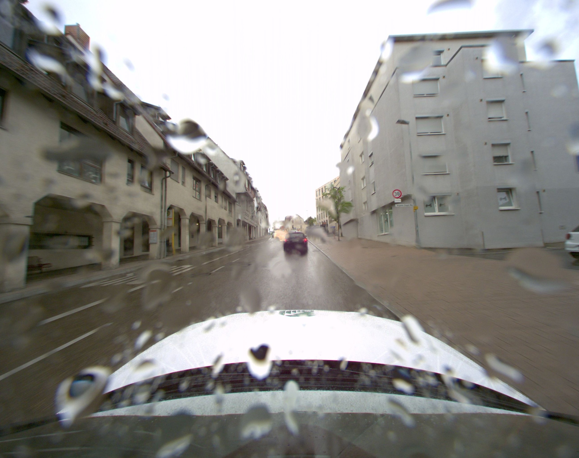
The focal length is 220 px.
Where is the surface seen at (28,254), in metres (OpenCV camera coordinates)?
(-8.52, 0.84, 6.97)

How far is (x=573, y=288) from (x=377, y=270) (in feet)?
13.9

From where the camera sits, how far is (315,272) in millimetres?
7834

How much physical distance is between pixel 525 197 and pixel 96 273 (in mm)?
22715

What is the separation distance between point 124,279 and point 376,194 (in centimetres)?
1867

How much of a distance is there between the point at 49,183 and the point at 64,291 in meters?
3.74

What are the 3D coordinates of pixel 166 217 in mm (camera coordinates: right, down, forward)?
(-8928, -678, 15274)

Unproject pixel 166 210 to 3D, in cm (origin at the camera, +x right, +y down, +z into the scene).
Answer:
(-884, -118, 1509)

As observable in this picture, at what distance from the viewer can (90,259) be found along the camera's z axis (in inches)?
484

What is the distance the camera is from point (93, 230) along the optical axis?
41.1 feet

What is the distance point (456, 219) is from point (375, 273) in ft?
35.0

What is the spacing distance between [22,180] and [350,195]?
87.8 ft

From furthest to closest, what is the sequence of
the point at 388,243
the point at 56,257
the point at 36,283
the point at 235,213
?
the point at 235,213, the point at 388,243, the point at 56,257, the point at 36,283

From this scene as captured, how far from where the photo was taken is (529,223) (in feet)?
41.5

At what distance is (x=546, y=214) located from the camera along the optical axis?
14.1m

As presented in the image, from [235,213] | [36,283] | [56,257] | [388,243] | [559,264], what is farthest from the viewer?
[235,213]

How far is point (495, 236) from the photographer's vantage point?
12575 millimetres

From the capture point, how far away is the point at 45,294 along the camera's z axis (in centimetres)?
682

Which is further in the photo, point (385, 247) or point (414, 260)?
point (385, 247)

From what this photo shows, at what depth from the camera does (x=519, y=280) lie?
17.3 feet

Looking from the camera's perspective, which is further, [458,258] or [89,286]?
[458,258]

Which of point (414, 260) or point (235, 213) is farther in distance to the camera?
point (235, 213)

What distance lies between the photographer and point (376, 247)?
50.1 feet
